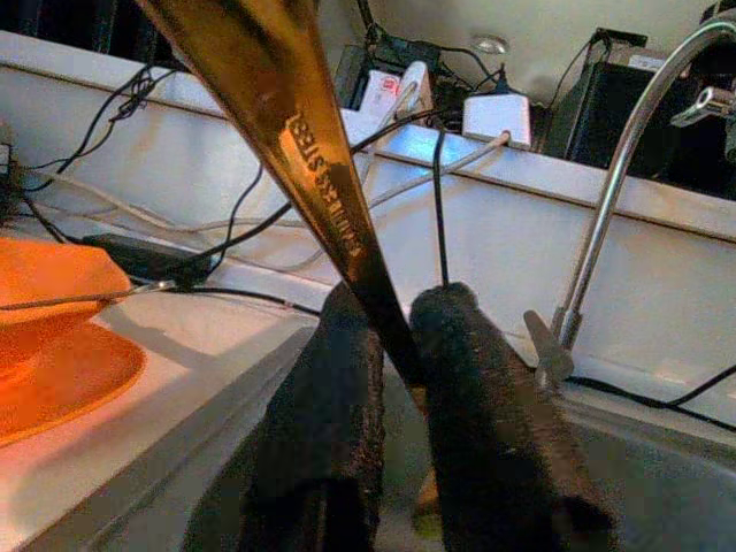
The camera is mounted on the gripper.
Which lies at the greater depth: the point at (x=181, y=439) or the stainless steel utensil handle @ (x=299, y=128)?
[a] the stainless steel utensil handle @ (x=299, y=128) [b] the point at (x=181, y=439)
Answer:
[b] the point at (x=181, y=439)
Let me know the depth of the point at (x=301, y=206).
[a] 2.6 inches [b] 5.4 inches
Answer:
[a] 2.6 inches
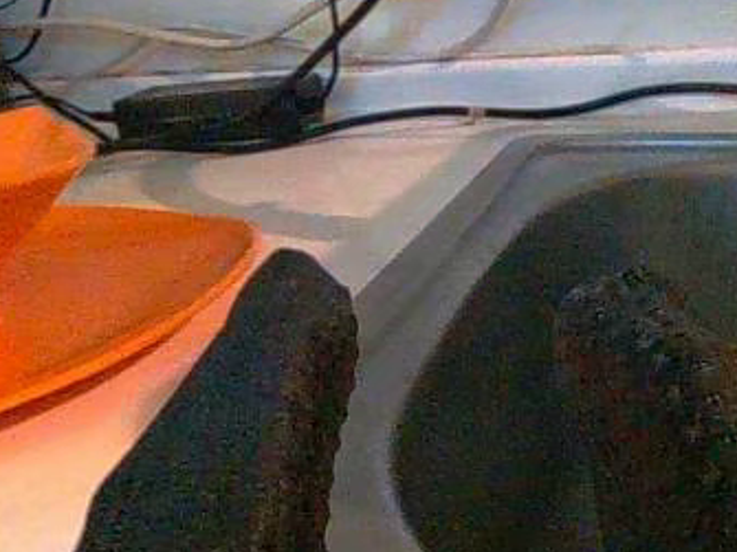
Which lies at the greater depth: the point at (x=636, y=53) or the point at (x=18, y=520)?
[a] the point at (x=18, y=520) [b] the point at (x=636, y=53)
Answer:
[b] the point at (x=636, y=53)
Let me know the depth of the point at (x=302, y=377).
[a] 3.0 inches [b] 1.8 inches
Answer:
[a] 3.0 inches
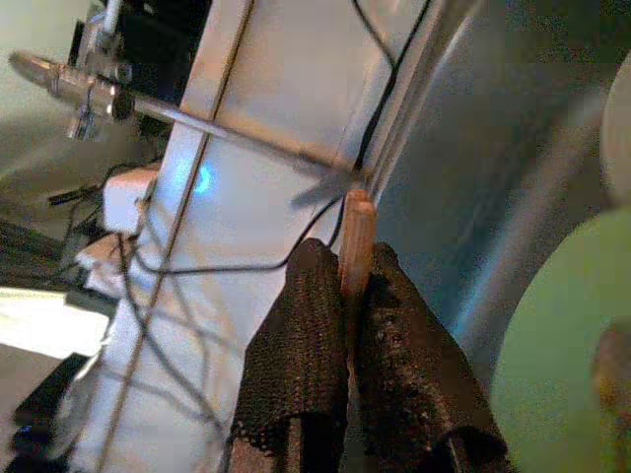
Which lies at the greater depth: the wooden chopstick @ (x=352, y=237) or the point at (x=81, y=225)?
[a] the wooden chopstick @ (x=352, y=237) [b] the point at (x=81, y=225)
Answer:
[b] the point at (x=81, y=225)
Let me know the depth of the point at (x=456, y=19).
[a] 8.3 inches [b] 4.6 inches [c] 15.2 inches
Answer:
[c] 15.2 inches
